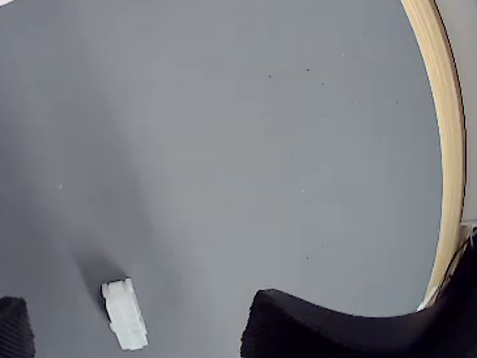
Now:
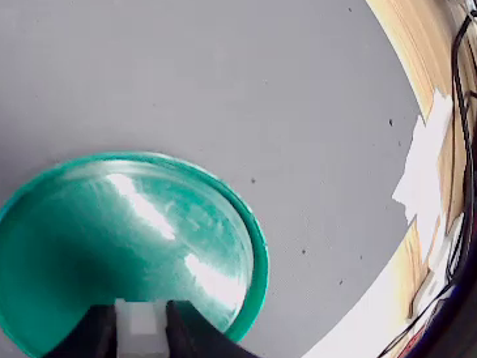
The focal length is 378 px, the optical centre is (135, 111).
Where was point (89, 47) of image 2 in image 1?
[378, 302]
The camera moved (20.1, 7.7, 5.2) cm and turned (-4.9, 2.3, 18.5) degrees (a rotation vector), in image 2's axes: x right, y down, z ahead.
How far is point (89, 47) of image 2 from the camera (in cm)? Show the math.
Same point in image 1: (378, 302)
Lens distortion: too large to triangulate
Depth ≈ 10.2 cm
